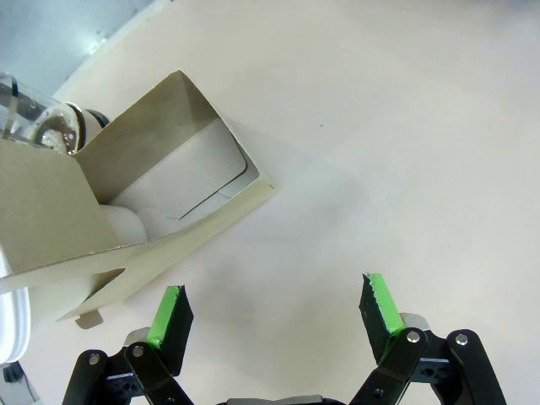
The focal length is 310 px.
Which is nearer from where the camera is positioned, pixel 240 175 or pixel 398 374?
pixel 398 374

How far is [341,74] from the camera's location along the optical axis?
243 millimetres

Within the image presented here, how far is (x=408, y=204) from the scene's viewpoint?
22.7cm

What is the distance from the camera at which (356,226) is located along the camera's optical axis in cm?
23.3

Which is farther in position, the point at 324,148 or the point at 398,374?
the point at 324,148

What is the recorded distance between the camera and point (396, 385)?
7.0 centimetres

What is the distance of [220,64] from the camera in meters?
0.260

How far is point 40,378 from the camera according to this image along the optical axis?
0.271 m

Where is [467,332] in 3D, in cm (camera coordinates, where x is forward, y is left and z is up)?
(8.5, -6.9, -4.4)

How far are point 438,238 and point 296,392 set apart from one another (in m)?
0.176

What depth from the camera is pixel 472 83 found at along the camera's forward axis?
0.733 feet

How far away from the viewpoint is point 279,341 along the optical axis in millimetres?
235

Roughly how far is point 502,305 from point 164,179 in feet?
1.065

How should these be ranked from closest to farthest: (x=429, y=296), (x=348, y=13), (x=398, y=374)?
(x=398, y=374), (x=429, y=296), (x=348, y=13)

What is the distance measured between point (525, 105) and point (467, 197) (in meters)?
0.127

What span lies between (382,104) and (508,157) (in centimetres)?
12.9

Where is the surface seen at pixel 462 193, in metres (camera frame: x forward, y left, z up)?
(0.220, -0.161, 0.011)
